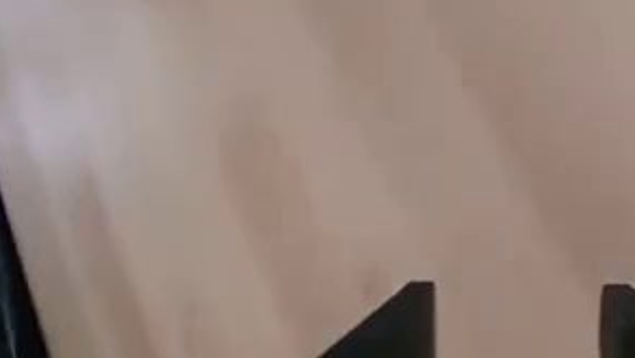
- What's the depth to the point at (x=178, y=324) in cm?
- About 40.5 centimeters.
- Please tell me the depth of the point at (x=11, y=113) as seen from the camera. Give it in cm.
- Approximately 52.1 centimeters.
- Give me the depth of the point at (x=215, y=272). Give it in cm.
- Estimated at 38.9 centimeters.
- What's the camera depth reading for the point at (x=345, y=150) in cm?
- Close to 33.9 centimeters.
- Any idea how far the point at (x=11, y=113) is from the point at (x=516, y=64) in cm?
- Somewhere around 36.8 centimeters.
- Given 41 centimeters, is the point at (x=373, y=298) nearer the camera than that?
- Yep.
